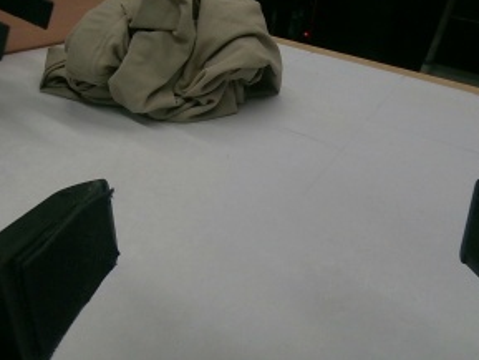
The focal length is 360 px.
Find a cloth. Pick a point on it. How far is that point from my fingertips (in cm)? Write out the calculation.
Where the fingertips would meet: at (286, 201), depth ≈ 11.2 cm
Cloth: at (169, 52), depth ≈ 26.2 cm
Ahead = object depth − fingertip depth = 26.2 − 11.2 = 15.0 cm
Right of the fingertips ≈ -7.3 cm
Down from the fingertips ≈ -10.0 cm
Straight-line distance = √(ahead² + right² + down²) = √(15.0² + (-7.3)² + (-10.0)²) = 19.4 cm
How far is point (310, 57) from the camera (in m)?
0.45
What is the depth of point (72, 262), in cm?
7.0
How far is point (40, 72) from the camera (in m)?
0.33
